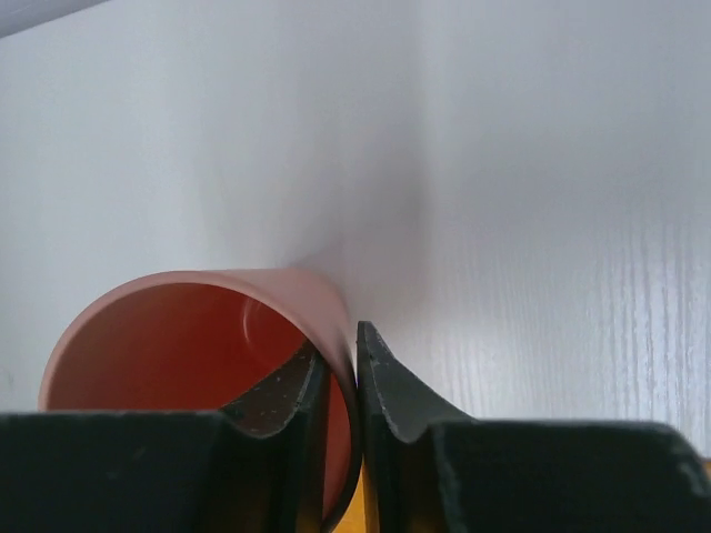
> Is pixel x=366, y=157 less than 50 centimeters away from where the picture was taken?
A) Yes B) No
A
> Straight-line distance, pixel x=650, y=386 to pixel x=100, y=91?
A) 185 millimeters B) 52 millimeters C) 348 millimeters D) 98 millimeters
C
